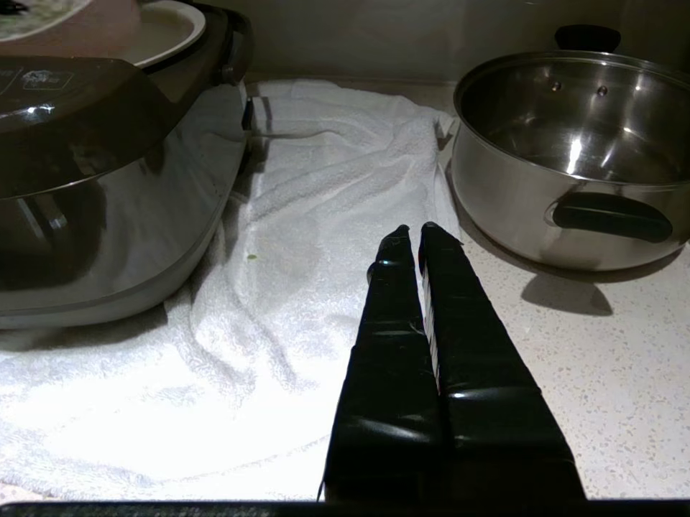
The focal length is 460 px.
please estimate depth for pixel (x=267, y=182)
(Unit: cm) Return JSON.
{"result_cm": 45.1}
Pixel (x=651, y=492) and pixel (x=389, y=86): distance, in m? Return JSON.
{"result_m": 0.506}
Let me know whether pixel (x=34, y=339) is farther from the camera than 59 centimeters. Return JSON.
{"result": false}
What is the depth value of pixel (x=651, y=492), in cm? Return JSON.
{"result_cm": 23.6}
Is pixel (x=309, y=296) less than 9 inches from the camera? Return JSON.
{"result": false}
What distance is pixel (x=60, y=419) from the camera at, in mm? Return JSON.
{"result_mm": 297}
